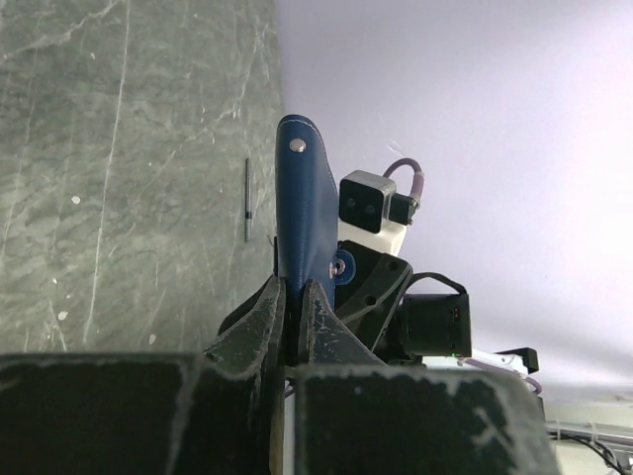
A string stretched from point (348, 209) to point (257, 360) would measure 9.5 in.
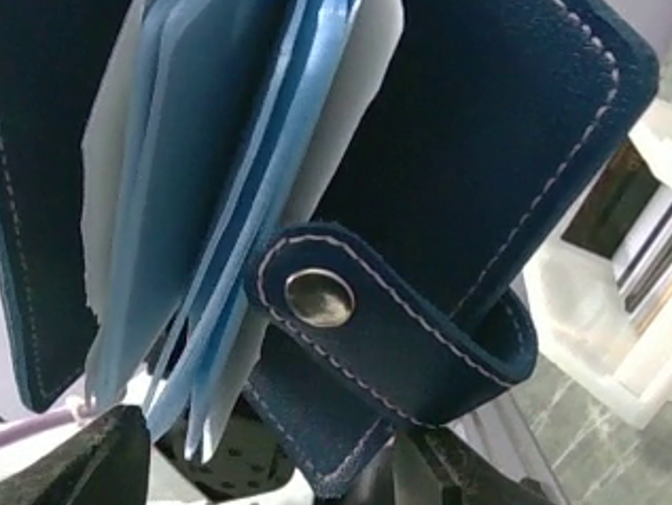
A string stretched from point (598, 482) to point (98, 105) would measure 17.9 in.
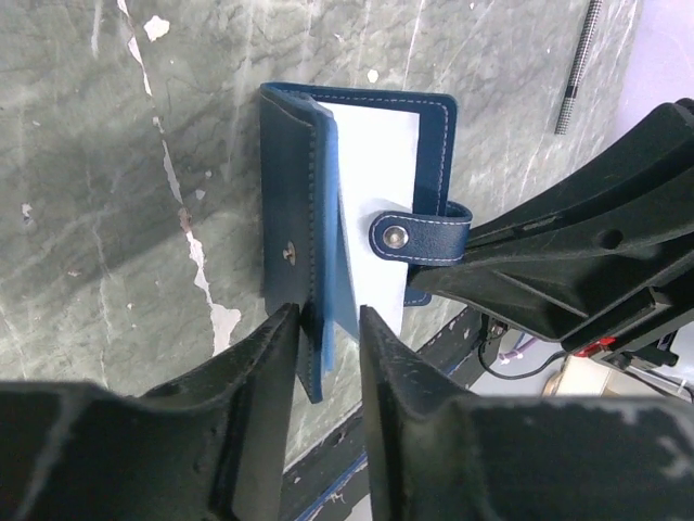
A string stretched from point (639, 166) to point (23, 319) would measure 9.0 in.
